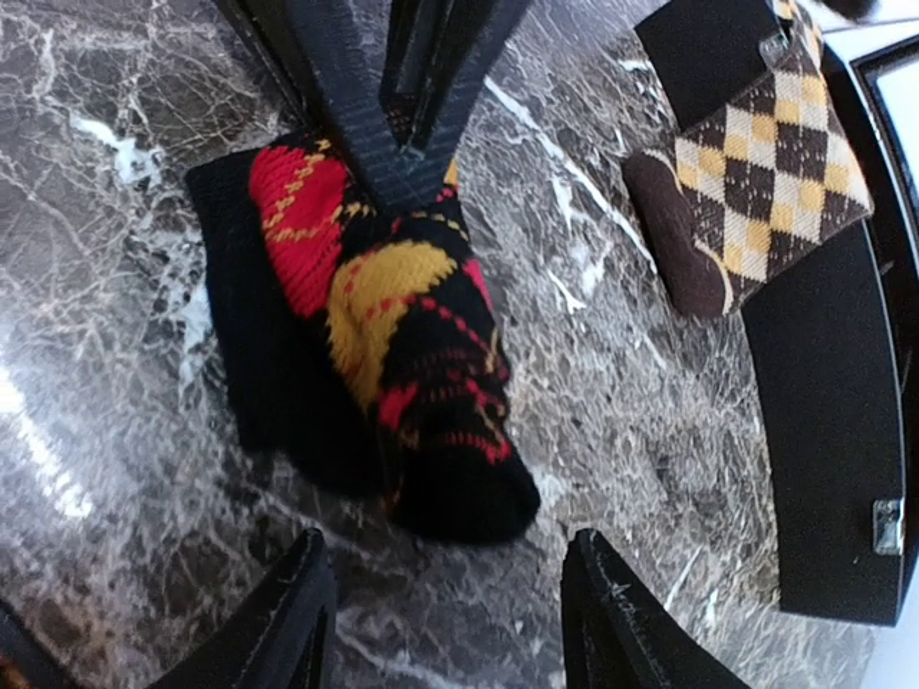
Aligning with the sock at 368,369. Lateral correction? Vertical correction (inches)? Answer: left 0.6 in, then up 1.7 in
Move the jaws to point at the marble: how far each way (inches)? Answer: left 2.7 in, then up 0.5 in
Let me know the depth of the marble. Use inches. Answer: 3.5 in
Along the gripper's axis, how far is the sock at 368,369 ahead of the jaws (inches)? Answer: 0.6 in
